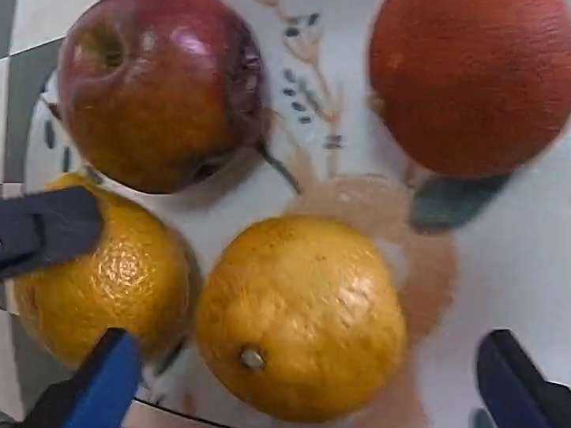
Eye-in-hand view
Query: Switching this landscape shot to portrait by rotating it 90 degrees to the left, is the red apple at (158,67) below or above the yellow citrus at (298,317)?
Result: below
Query: Is this statement true or false: the red apple at (158,67) is not to the left of the yellow citrus at (298,317)?
Result: false
